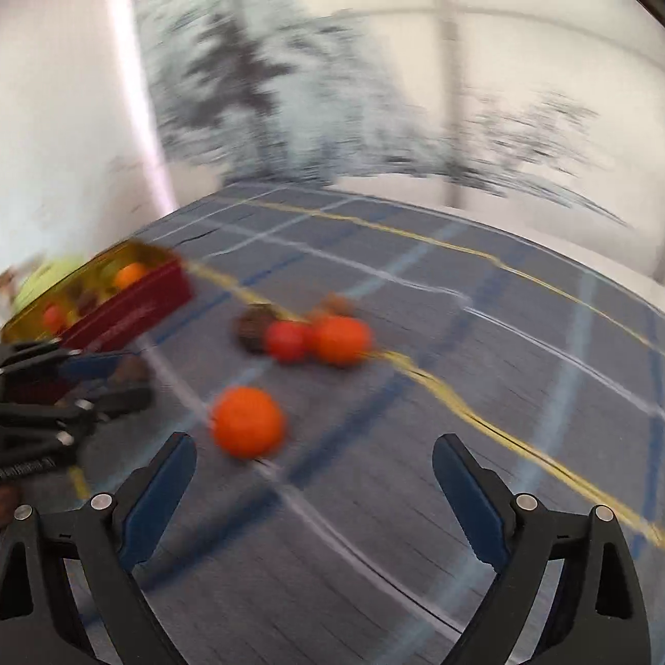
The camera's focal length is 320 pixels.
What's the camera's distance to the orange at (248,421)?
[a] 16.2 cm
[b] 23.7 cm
[a] 16.2 cm

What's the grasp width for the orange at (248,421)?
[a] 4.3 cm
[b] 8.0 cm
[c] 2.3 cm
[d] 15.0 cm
[a] 4.3 cm

